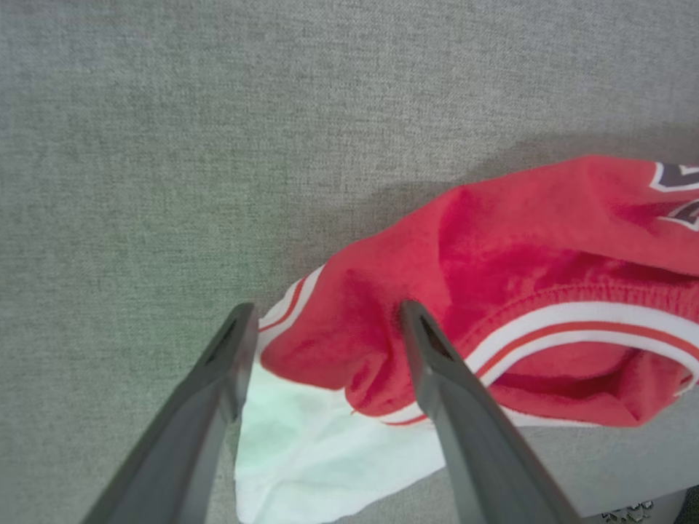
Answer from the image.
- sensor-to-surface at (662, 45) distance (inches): 5
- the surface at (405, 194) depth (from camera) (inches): 5
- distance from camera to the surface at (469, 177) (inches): 5
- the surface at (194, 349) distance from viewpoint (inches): 5
